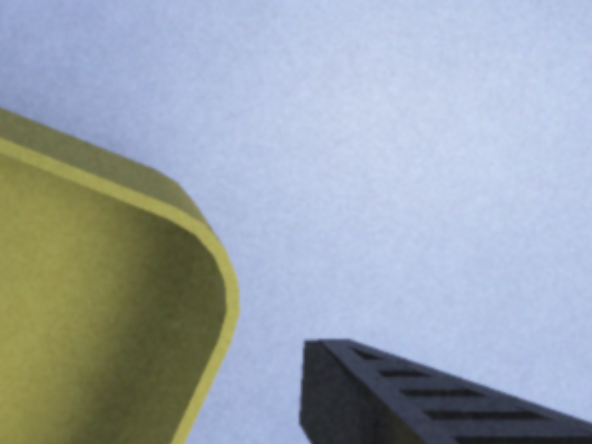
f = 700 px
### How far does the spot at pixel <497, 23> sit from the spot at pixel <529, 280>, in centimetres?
My estimate is 8.9 cm.

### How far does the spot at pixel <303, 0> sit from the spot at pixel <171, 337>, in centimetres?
My estimate is 11.7 cm.

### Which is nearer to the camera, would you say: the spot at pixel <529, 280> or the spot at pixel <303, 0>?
Going with the spot at pixel <303, 0>.

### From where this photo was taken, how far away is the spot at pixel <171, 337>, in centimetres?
Approximately 23.1 cm.

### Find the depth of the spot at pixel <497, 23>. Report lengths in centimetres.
It's about 24.7 cm away.

